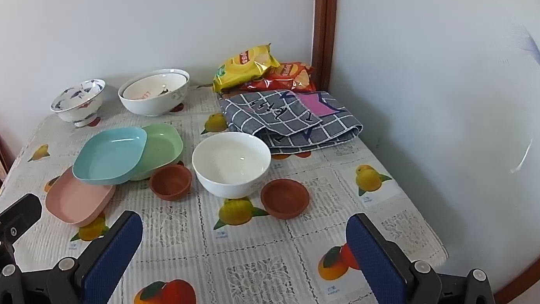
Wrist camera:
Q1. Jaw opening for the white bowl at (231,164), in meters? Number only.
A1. 0.12

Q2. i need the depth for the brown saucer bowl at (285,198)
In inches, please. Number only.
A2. 14

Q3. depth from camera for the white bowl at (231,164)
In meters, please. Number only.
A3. 0.41

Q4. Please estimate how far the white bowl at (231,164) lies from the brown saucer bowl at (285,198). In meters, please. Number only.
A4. 0.11

